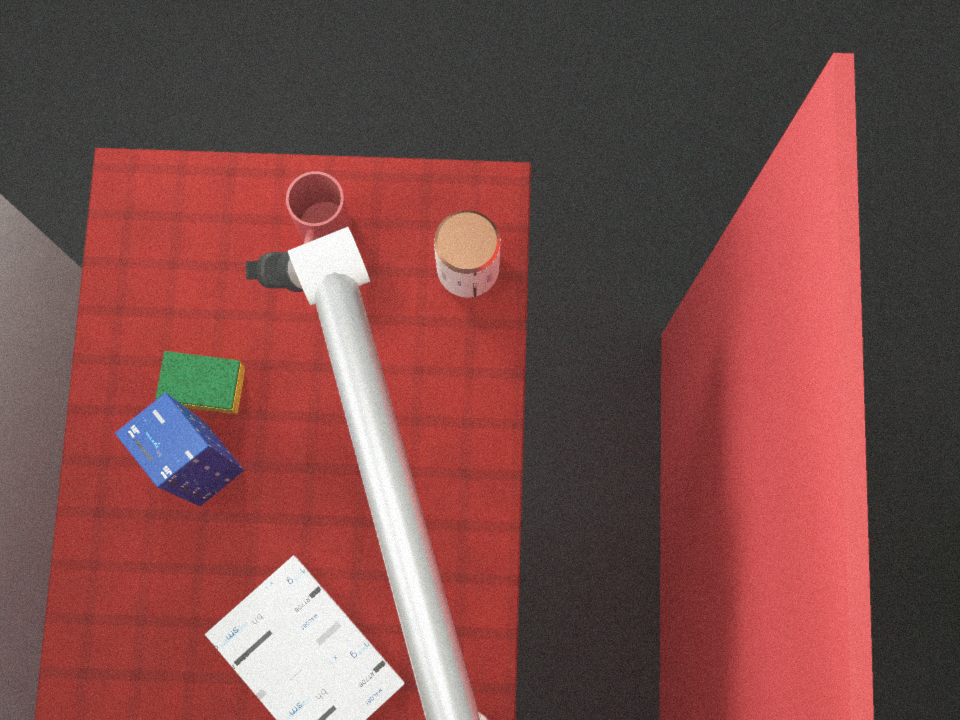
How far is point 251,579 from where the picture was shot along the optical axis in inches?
56.29

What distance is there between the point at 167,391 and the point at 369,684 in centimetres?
40.2

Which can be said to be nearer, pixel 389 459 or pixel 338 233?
pixel 389 459

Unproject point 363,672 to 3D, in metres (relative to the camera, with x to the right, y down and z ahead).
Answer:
(-0.129, 0.346, 1.391)

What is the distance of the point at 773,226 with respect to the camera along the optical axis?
1.489m

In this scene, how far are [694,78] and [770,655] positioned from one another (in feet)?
4.712

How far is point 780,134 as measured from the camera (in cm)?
251.4

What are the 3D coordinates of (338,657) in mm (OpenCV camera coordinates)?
(-157, 330, 1395)

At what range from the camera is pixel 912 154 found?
2505 millimetres

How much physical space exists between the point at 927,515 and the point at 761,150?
77.6cm

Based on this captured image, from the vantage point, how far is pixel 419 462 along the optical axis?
57.41 inches

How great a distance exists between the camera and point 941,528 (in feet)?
7.705

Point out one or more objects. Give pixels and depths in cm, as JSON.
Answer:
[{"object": "sponge", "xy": [202, 381], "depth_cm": 143.9}, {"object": "box", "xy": [179, 451], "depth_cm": 126.2}]

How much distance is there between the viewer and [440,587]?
1070 mm

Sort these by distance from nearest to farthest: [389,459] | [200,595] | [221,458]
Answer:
[389,459], [221,458], [200,595]

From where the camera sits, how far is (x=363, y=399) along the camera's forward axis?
1.118 m

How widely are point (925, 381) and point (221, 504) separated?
150.4cm

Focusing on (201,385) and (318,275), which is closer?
(318,275)
